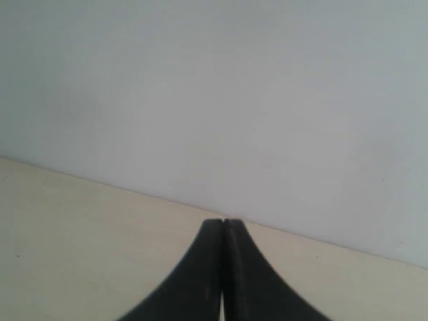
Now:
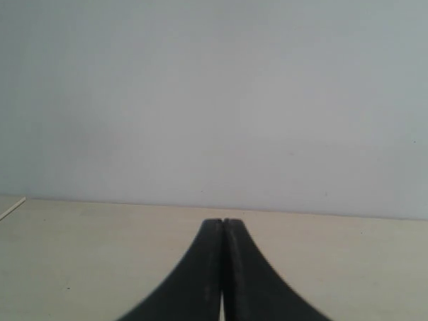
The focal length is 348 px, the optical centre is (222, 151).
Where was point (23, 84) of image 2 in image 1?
[10, 34]
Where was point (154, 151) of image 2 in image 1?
[132, 134]
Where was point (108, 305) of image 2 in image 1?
[54, 279]
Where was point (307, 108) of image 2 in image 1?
[291, 126]
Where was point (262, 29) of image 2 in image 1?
[266, 40]
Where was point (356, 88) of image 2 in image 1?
[339, 118]
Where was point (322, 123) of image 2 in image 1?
[300, 144]
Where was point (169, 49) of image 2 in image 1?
[170, 37]
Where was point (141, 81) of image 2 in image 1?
[134, 61]
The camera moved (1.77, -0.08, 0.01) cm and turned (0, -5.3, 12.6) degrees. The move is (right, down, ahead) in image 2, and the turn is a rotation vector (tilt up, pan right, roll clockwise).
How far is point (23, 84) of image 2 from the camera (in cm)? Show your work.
In image 1: (10, 34)
Lens distortion: small
Without the rotation = (10, 34) rotated by (0, 5.3, -12.6) degrees = (33, 83)
Disparity in x = 33 − 23 = 10 px
Pixels from centre = 33 − 222 = -189 px
Depth = (focal length × move right − pixels from centre × move ahead) / disparity = (348 × 1.77 − (-189) × 0.01) / 10 = (615.96 − (-1.89)) / 10 = 617.85 / 10 = 61.8 cm
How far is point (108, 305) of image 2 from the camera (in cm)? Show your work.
In image 1: (54, 279)
Lens distortion: small
Without the rotation = (54, 279) rotated by (0, 5.3, -12.6) degrees = (122, 303)
Disparity in x = 122 − 108 = 14 px
Pixels from centre = 122 − 222 = -100 px
Depth = (focal length × move right − pixels from centre × move ahead) / disparity = (348 × 1.77 − (-100) × 0.01) / 14 = (615.96 − (-1)) / 14 = 616.96 / 14 = 44.1 cm
